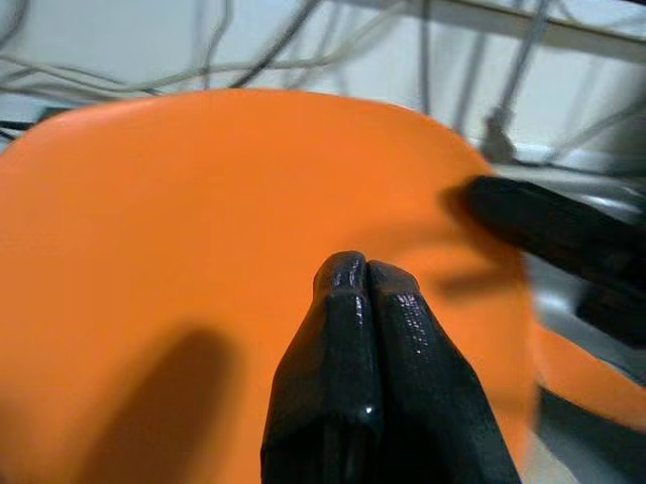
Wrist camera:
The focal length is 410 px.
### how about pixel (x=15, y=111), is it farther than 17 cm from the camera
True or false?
true

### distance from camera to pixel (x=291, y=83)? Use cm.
About 48.8 cm from the camera.

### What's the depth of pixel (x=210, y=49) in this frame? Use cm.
44.2 cm, roughly.

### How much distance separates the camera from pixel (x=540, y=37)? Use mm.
540 mm or so.

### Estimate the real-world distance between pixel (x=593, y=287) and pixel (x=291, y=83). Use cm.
About 41.0 cm.

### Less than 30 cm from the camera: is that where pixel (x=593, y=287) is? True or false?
true

